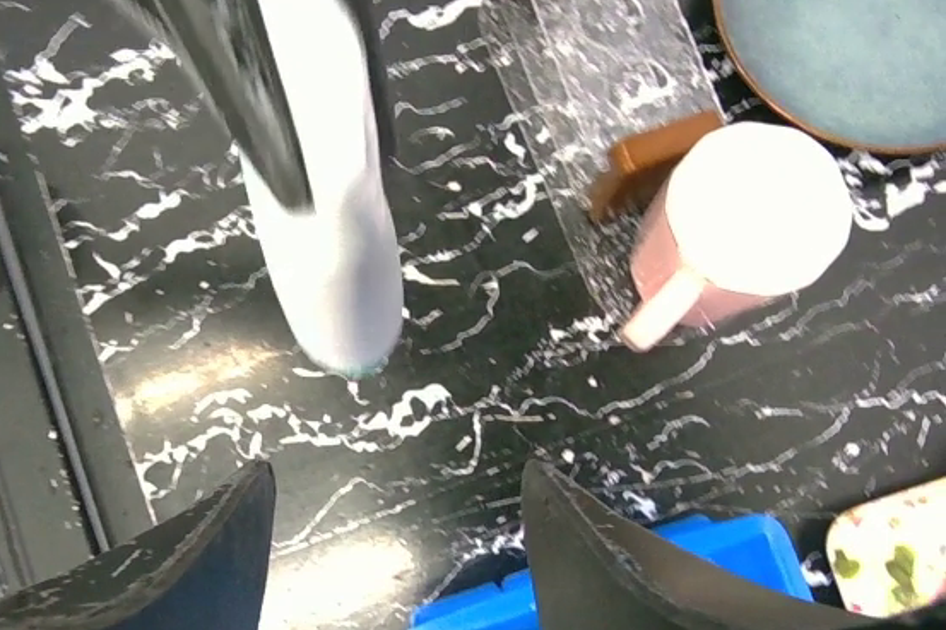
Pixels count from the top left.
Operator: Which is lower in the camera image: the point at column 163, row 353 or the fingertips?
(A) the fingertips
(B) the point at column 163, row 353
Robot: A
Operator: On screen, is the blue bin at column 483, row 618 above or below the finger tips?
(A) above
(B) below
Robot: B
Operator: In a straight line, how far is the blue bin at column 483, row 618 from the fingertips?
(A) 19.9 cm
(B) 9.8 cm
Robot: A
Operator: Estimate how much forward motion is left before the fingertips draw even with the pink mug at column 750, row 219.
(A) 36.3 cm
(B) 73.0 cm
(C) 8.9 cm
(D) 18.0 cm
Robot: D
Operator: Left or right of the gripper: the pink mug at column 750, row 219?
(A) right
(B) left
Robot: A
